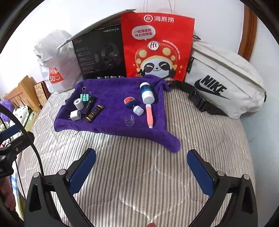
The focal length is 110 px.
When pixel (221, 87) and the purple towel at (111, 94) are compared by distance to the camera, the closer is pixel (221, 87).
How much farther pixel (184, 114) is than pixel (85, 166) from the camera: 23.4 centimeters.
Pixel (161, 167) lies at roughly 22.5 centimeters from the camera.
Between the purple towel at (111, 94) and pixel (161, 167), the distance is 29.5 centimeters.
